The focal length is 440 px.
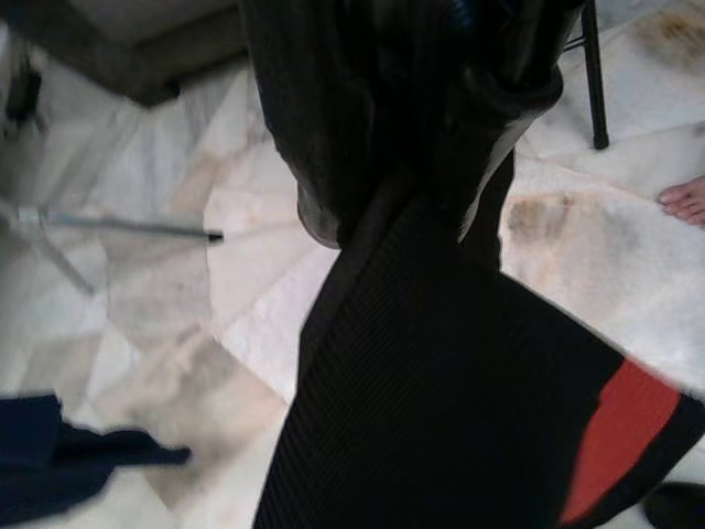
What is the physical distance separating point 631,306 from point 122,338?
3.407 feet

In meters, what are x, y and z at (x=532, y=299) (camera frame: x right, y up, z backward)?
(0.030, -0.005, -0.074)

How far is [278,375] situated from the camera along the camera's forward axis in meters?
0.854

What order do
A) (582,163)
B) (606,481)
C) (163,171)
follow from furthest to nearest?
1. (163,171)
2. (582,163)
3. (606,481)

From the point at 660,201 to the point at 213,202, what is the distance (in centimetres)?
91.2

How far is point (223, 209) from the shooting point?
1.049 meters

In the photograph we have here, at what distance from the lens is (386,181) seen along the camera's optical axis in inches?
2.56

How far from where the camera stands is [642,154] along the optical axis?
72.0cm

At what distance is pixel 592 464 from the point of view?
0.085 m

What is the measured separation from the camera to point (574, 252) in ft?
2.341

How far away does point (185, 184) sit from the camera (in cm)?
113.0

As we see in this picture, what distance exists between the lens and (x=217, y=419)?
0.869 meters

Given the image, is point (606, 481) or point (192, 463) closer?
point (606, 481)

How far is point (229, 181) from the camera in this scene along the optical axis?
1.073 meters

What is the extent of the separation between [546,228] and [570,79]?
305mm

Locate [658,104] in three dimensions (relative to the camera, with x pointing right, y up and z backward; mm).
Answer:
(519, 287, -740)

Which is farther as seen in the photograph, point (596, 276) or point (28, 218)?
point (28, 218)

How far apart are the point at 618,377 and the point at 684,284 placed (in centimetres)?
70.1

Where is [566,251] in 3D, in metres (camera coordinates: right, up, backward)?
(0.351, 0.034, -0.719)

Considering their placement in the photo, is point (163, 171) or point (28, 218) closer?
point (28, 218)

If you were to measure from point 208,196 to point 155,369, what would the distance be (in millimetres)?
425

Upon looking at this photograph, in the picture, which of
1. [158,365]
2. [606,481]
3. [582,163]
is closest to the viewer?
[606,481]

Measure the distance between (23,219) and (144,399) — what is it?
43.0cm
